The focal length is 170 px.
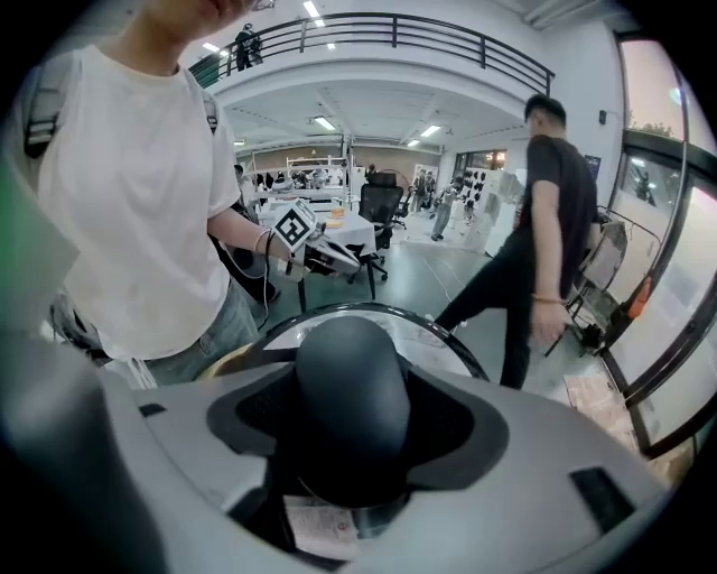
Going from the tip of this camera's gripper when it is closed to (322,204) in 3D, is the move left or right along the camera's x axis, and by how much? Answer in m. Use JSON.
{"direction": "left", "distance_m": 0.311}

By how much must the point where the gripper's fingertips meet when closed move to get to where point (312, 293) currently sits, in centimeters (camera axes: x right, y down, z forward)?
(-44.8, 5.1, 158.3)

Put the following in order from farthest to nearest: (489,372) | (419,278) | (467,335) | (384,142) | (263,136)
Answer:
(384,142) > (263,136) > (419,278) > (467,335) > (489,372)

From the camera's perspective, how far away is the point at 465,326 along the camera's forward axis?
4.548ft

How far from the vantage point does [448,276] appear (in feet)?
6.823

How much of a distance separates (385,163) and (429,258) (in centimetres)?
452.8

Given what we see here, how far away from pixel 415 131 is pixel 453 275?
449.2 centimetres

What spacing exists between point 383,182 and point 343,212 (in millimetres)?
835

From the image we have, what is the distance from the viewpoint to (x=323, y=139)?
6.657 feet

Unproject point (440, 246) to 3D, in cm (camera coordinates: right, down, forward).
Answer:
(156.3, -68.5, 289.8)

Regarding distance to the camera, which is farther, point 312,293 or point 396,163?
point 396,163

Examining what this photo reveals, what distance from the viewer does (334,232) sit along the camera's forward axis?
105.5cm

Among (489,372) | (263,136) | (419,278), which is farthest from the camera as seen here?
(263,136)

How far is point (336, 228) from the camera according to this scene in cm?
111.1

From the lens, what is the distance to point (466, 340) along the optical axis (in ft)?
4.179

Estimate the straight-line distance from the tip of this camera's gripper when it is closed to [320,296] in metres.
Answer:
1.583

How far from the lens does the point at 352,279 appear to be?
1.816 meters

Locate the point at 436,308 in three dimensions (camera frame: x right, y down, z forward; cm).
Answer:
(79.6, 25.8, 157.8)

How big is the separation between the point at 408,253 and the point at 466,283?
3.142ft

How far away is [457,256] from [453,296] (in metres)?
1.242

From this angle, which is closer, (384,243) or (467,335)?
(467,335)

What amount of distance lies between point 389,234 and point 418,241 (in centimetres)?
153.3

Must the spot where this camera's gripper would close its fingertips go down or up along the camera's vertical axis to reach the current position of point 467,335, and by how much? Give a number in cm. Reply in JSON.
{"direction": "down", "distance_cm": 41.8}

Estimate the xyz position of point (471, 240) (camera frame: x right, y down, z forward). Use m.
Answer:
(2.645, -0.982, 3.398)

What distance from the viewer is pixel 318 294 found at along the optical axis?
168.3 centimetres

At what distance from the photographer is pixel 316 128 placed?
387.7 cm

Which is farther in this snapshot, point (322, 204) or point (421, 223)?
point (421, 223)
